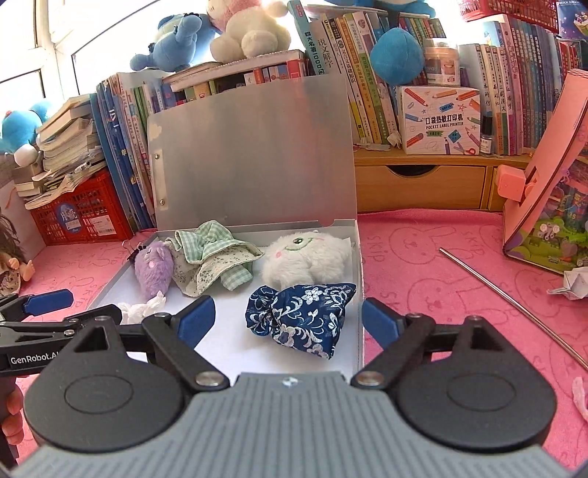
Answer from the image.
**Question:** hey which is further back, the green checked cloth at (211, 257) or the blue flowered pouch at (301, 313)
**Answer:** the green checked cloth

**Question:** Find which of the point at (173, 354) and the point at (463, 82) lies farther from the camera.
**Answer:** the point at (463, 82)

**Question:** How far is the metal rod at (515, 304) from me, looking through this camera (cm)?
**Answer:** approximately 20.6 centimeters

